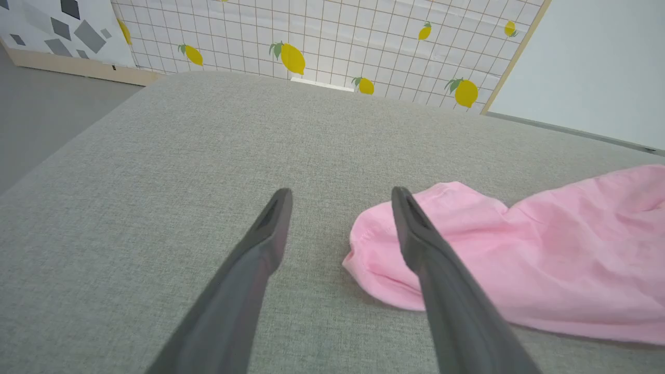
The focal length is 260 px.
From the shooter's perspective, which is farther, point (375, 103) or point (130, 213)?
point (375, 103)

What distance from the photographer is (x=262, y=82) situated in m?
0.366

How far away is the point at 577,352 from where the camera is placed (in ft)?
0.522

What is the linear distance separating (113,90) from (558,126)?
5.569ft

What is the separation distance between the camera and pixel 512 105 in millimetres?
984

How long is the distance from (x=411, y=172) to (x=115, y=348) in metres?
0.246

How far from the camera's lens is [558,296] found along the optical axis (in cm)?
16.7

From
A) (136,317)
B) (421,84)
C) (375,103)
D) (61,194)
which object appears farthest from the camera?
(421,84)

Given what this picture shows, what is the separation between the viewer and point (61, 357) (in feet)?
0.383

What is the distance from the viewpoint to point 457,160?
279 millimetres

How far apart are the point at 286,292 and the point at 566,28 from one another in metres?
1.152

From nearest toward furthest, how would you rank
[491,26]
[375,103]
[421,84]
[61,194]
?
[61,194]
[375,103]
[491,26]
[421,84]

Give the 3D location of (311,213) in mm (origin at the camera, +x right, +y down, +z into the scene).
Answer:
(-14, 28, 202)

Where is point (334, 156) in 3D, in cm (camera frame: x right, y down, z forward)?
(0.5, -2.1, 25.6)

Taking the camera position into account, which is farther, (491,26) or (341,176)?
(491,26)

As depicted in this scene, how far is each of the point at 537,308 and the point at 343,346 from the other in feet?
0.442

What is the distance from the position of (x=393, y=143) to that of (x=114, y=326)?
0.878ft

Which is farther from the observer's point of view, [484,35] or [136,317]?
[484,35]

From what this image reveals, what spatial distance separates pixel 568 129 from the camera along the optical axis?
101.1cm

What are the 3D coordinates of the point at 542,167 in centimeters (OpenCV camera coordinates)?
(25.0, -1.2, 29.6)

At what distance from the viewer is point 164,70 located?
0.857 m

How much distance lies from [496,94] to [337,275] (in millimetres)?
869

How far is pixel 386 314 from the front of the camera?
0.157 metres
